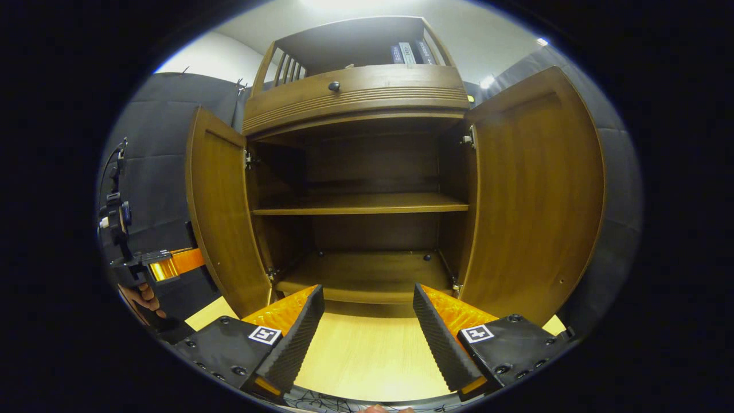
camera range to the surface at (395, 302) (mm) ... 444
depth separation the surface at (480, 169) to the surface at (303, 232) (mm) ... 426
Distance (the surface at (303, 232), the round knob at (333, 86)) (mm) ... 607
